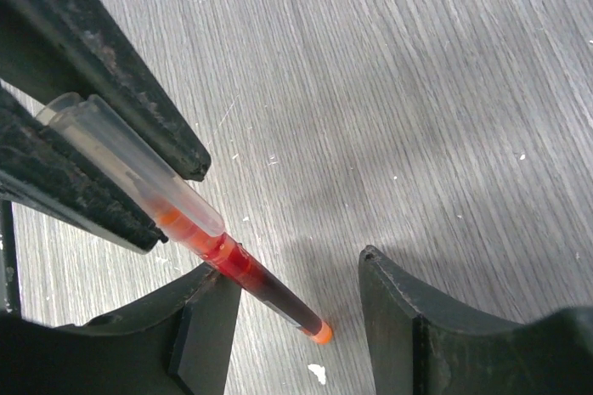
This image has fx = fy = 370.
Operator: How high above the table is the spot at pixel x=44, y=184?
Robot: 13 cm
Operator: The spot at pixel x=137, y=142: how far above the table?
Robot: 12 cm
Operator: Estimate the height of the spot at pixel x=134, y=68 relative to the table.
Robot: 12 cm
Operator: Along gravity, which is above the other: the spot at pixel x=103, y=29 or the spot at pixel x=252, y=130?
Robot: the spot at pixel x=103, y=29
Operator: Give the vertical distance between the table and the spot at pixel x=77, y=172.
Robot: 13 cm
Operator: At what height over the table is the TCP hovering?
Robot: 3 cm
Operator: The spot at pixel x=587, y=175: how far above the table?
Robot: 0 cm
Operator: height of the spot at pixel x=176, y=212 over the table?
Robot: 11 cm
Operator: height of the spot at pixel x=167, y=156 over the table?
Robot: 11 cm
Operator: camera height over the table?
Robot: 17 cm
